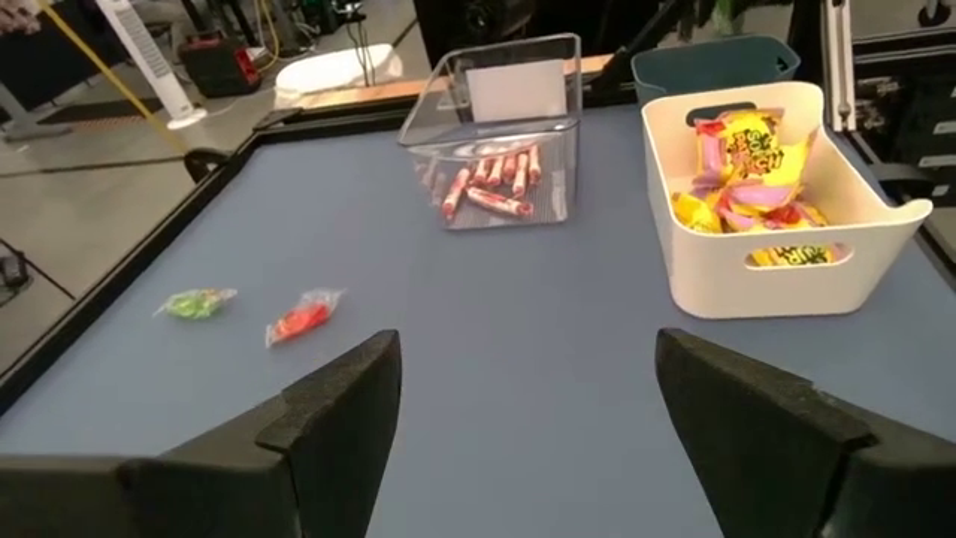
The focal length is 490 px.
To reach the white bin seen at column 722, row 289, the hand has to go right.
With respect to the fingers, the green candy packet seen at column 190, row 305 is located on the left.
The along-axis distance from the fingertips to the green candy packet seen at column 190, row 305 works out to 315 millimetres.
The approach depth from the fingertips to the white bin seen at column 722, row 289 is about 192 millimetres.
